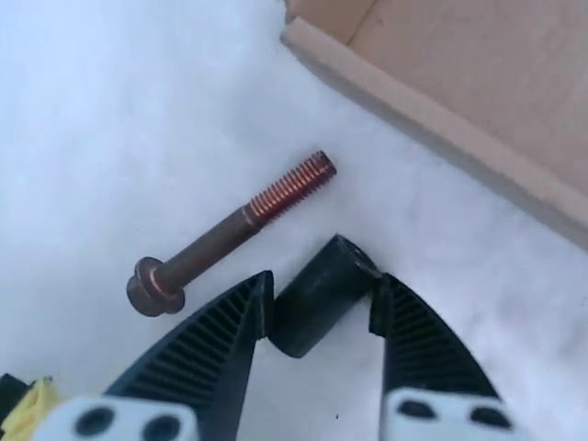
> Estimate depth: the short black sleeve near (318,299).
Approx. 125mm.
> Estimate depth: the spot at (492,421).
Approx. 77mm.
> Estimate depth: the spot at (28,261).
Approx. 159mm.
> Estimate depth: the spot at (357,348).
Approx. 132mm.
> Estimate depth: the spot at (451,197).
Approx. 127mm.
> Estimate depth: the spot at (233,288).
Approx. 118mm.
